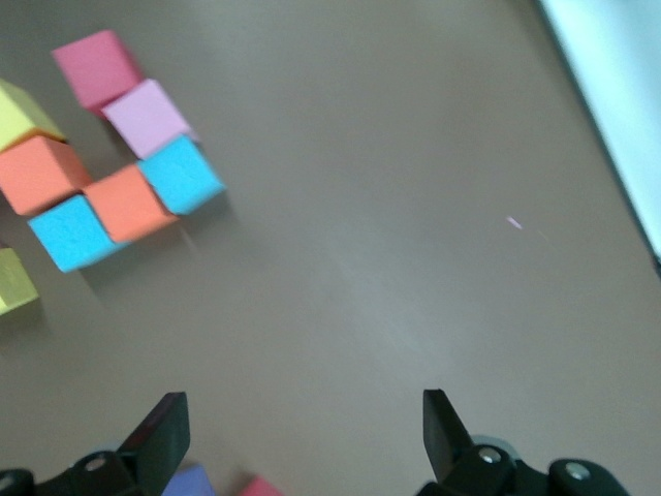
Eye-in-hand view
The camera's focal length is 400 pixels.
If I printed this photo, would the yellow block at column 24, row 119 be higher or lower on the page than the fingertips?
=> Higher.
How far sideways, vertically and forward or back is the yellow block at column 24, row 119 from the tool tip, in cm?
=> 29.1 centimetres to the left, then 16.1 centimetres up, then 24.9 centimetres forward.
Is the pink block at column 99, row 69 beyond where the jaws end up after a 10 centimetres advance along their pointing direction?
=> Yes.
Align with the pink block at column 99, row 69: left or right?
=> Left.
